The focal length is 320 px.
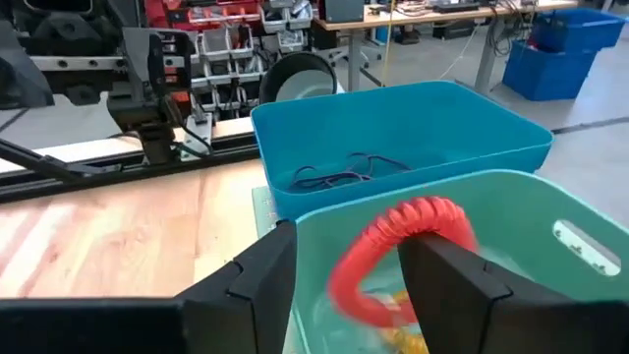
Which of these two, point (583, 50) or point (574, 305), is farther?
point (583, 50)

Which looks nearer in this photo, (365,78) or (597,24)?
(597,24)

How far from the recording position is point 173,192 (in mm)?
511

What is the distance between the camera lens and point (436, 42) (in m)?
4.128

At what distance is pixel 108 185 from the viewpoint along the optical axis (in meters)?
0.535

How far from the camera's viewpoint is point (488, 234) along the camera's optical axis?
0.652 ft

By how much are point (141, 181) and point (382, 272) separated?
492 millimetres

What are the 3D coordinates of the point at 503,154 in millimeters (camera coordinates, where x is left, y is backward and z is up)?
(-111, -186, 14)

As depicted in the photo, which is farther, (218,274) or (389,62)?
(389,62)

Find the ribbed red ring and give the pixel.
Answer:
(397, 258)

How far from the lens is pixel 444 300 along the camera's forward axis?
75 millimetres

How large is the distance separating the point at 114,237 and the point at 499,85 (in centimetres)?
334.0

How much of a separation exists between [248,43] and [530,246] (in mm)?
2074

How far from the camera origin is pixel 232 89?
2.041m

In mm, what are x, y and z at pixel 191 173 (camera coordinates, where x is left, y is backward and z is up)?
(218, -552, 8)

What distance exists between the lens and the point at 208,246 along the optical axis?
1.353ft

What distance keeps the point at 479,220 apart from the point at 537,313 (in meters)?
0.162

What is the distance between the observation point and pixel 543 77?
98.65 inches
